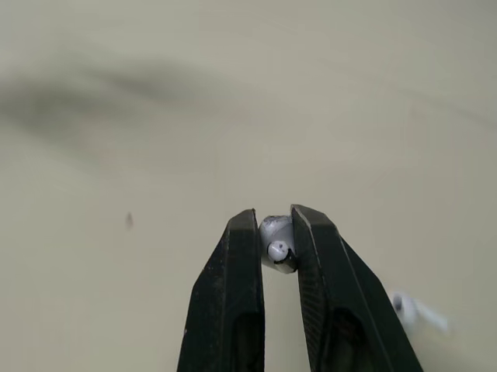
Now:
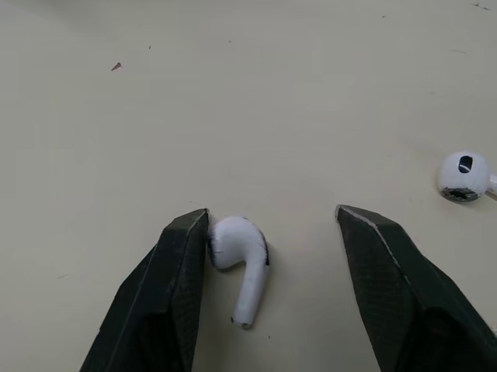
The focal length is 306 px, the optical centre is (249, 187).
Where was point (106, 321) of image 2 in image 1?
on the gripper
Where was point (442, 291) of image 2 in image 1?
on the gripper
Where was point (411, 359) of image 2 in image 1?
on the gripper
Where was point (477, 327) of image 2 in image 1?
on the gripper
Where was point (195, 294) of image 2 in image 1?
on the gripper
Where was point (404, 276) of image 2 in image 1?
on the gripper
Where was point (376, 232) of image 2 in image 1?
on the gripper
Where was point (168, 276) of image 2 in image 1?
on the gripper
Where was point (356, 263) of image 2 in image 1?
on the gripper
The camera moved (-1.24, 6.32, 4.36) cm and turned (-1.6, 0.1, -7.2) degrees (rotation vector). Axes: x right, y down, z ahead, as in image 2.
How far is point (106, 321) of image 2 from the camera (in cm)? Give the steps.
Match in image 1: it moves with the camera, so can't triangulate
Depth by eye ≈ 6.1 cm
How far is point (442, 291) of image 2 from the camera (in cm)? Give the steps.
Match in image 1: it moves with the camera, so can't triangulate
Depth by eye ≈ 6.1 cm
